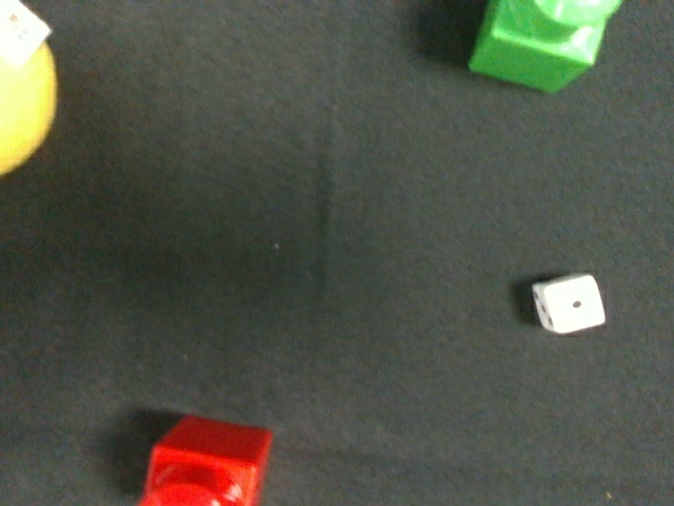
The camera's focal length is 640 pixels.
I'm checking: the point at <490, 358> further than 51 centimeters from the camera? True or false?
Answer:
False
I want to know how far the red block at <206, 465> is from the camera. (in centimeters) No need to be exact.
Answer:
The red block at <206, 465> sits about 19 centimeters away.
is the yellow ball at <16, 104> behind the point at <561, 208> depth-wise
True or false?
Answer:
False
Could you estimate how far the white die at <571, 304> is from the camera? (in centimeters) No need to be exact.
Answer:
Roughly 21 centimeters from the viewpoint.
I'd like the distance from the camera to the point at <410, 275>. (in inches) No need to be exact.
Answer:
About 9 inches.
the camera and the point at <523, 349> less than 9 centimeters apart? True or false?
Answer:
False
